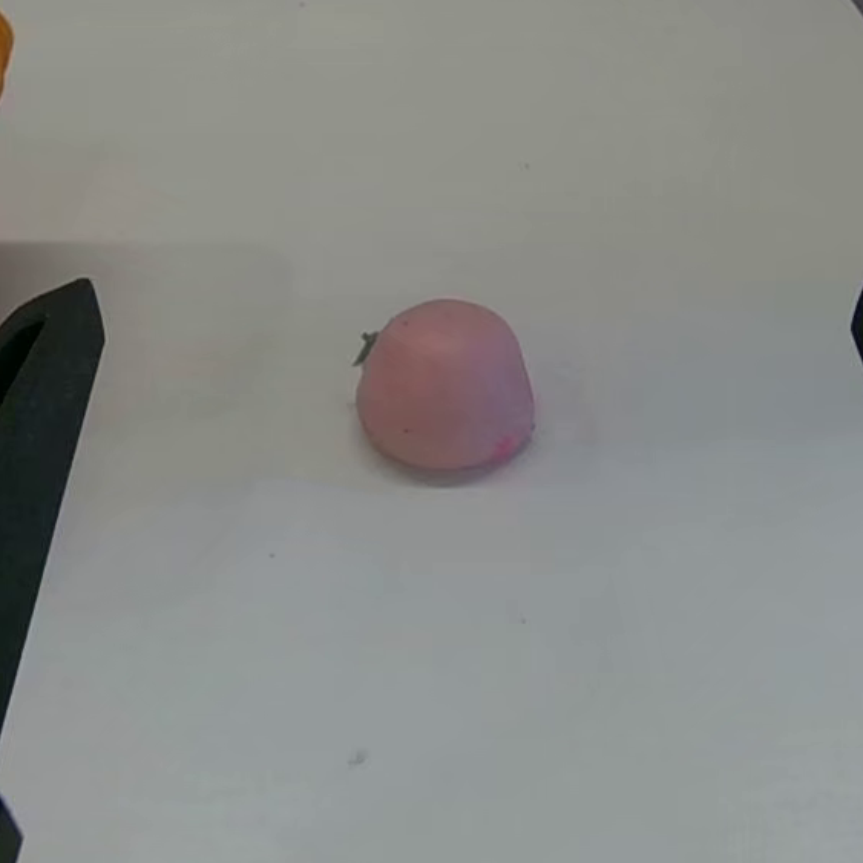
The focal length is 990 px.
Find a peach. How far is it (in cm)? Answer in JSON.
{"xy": [446, 387], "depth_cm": 29.9}
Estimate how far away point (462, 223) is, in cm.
43.3
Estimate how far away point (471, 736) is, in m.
0.260
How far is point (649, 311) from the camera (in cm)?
38.5
